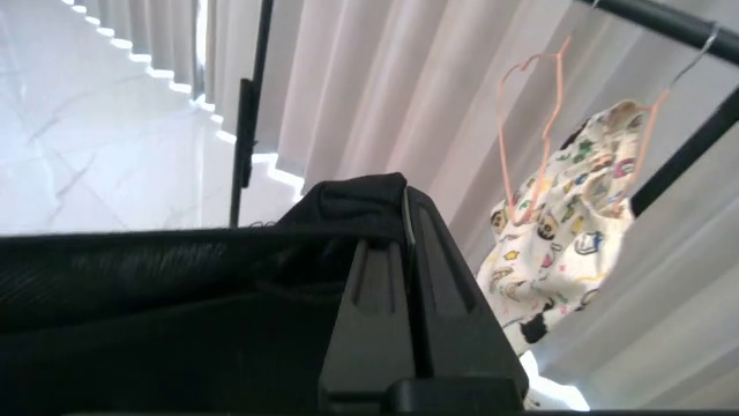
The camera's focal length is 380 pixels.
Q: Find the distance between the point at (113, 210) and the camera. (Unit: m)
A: 1.35 metres
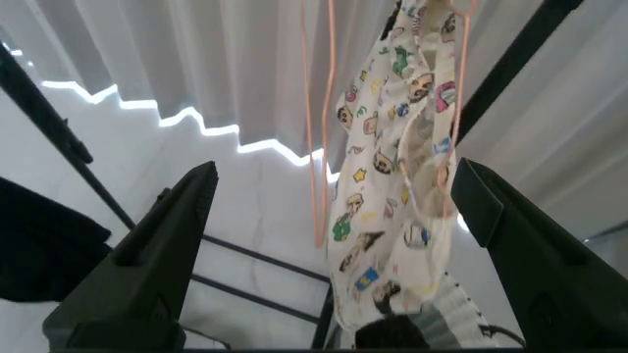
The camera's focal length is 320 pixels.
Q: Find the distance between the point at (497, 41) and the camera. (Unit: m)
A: 0.79 metres
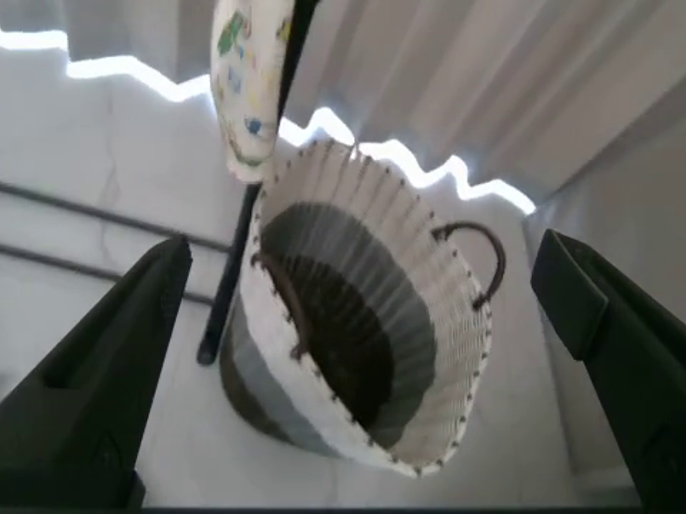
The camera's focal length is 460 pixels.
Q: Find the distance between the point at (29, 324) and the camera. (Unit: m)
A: 0.88 metres
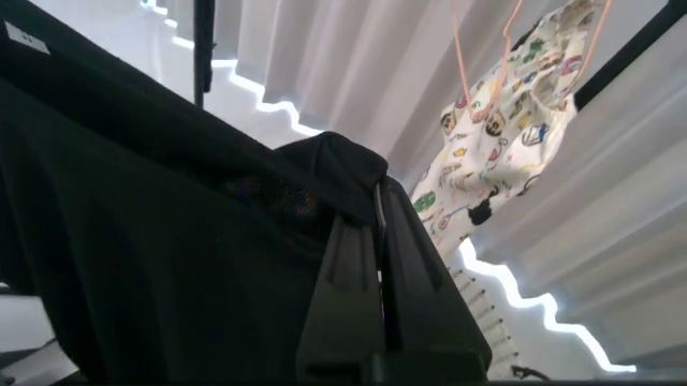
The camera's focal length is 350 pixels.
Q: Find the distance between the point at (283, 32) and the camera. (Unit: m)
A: 1.37 metres
